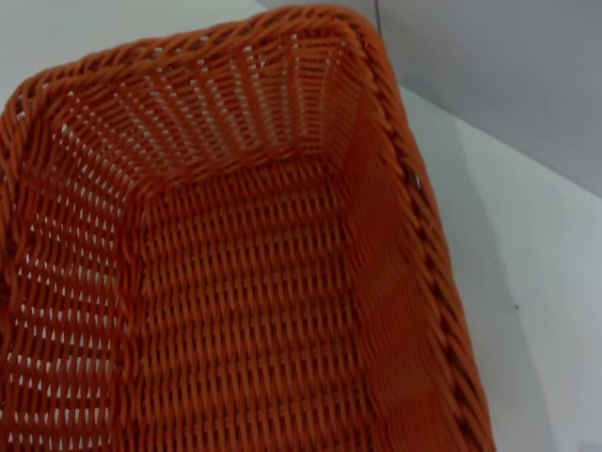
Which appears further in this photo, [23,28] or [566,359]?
[23,28]

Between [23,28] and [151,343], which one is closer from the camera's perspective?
[151,343]

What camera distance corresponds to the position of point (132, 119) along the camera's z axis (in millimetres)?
314

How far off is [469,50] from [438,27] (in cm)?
2.0

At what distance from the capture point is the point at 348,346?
29.5 centimetres

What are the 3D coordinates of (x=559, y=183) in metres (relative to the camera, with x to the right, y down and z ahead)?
(0.140, -0.025, 0.319)

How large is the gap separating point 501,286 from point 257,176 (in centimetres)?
15.7

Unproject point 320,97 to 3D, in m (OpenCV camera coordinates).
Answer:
(0.007, -0.071, 0.312)

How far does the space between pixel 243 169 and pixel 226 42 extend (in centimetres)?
9.5

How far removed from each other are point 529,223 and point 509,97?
2.70 inches

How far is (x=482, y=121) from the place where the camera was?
337mm

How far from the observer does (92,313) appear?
0.31m

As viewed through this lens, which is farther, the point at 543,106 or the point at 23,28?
the point at 23,28

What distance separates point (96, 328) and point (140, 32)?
0.804 ft

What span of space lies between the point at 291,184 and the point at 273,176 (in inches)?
0.52

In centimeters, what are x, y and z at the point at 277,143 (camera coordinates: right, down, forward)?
(-1.9, -5.1, 34.7)

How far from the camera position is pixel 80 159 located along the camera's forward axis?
1.047ft

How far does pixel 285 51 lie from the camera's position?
28.5 cm

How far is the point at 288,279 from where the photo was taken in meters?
0.32

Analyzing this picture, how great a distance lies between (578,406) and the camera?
26.6 centimetres

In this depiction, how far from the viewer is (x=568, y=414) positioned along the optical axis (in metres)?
0.27
